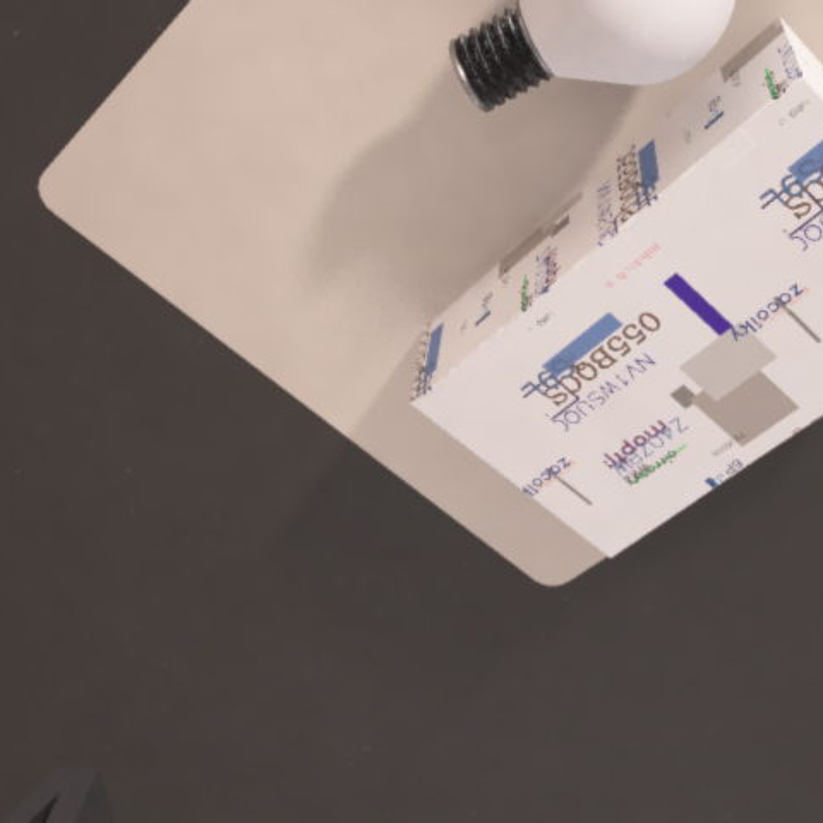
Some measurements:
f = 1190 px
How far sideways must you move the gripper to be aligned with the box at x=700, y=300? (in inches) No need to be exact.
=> 2 in to the right
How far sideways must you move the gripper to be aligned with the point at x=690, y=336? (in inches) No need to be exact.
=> 2 in to the right
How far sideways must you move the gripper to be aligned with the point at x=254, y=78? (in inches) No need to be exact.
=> 4 in to the left
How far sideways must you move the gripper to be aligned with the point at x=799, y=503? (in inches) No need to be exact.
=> 4 in to the right
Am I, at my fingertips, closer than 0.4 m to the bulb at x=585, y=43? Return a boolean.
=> true
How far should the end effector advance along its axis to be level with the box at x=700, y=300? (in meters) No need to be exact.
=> 0.26 m
